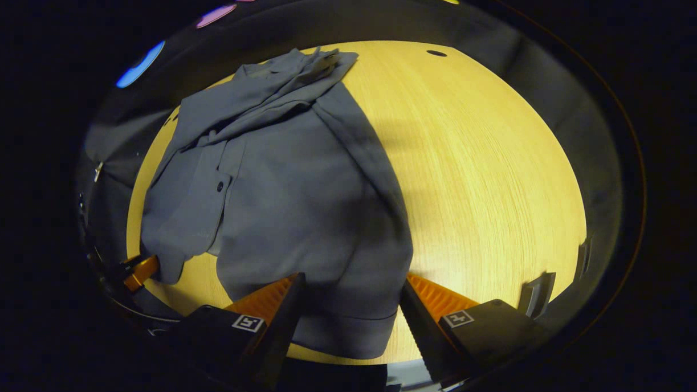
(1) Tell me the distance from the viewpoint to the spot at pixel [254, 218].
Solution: 15.8 cm
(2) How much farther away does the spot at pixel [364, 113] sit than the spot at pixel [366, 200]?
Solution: 3.8 cm
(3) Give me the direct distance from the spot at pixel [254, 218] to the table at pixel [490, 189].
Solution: 24.1 cm
